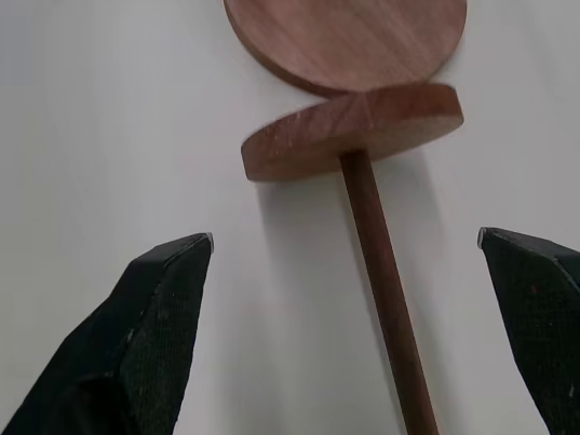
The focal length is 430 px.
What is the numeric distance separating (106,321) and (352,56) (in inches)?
7.91

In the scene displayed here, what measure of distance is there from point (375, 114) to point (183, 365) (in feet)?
0.31

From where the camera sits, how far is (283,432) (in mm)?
185

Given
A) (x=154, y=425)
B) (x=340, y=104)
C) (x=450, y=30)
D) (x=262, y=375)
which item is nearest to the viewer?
(x=154, y=425)

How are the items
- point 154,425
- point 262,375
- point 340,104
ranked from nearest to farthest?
point 154,425 → point 340,104 → point 262,375

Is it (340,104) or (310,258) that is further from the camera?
(310,258)

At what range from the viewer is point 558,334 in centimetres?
7.0

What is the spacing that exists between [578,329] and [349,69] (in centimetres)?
18.6

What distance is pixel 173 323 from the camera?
0.252 ft

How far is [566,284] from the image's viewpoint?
6.8 cm

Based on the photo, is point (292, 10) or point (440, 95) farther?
point (292, 10)

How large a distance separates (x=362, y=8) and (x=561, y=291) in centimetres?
21.0

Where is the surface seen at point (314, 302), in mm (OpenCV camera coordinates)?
(12, 40, 200)

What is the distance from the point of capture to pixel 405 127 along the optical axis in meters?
0.15

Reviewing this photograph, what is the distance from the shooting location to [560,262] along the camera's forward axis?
0.234 ft

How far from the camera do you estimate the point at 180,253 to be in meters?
0.08

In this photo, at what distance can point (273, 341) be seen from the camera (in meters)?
0.19

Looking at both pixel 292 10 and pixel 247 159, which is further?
pixel 292 10

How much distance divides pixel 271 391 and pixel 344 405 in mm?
33

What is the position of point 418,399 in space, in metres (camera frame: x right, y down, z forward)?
(0.051, 0.073, 0.170)

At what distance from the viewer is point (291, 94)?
0.738 feet

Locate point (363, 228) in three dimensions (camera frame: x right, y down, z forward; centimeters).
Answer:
(3.0, 0.4, 17.5)

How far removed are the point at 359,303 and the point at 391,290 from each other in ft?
0.11
